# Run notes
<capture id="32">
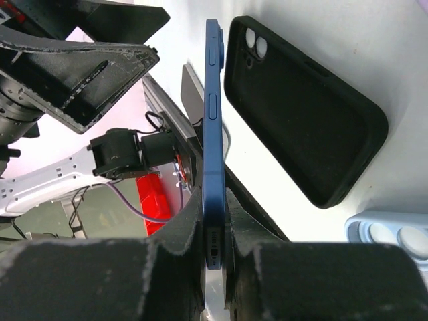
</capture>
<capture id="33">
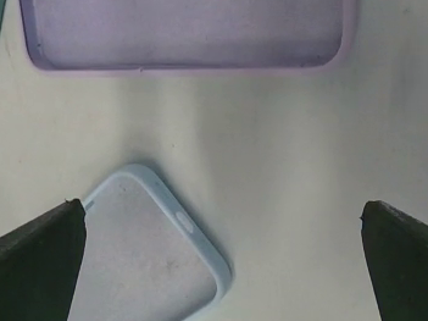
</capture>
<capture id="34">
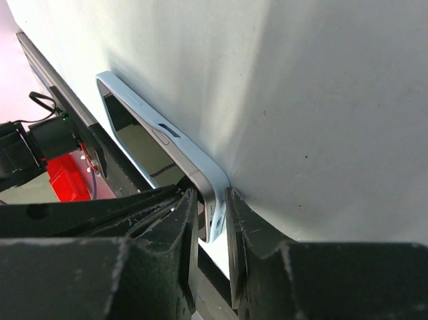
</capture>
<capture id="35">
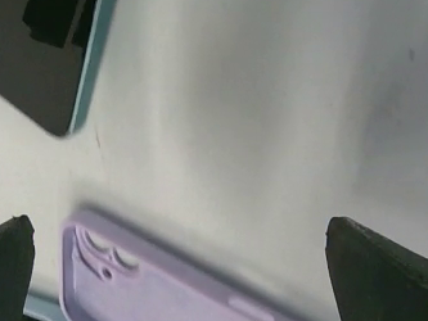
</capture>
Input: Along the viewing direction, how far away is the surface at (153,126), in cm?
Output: 19.9 centimetres
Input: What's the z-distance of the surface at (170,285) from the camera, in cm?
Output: 23.0 centimetres
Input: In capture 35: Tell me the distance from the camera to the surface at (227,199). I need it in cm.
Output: 19.5 centimetres
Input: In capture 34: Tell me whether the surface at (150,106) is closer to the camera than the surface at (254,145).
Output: Nope
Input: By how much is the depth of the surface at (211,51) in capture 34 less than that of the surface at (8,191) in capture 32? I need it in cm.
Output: 34.8 centimetres
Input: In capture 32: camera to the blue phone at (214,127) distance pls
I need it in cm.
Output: 11.4 centimetres
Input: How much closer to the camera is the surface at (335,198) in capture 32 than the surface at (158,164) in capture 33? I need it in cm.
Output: 6.3 centimetres
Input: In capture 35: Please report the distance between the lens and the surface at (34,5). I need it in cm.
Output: 19.3 centimetres
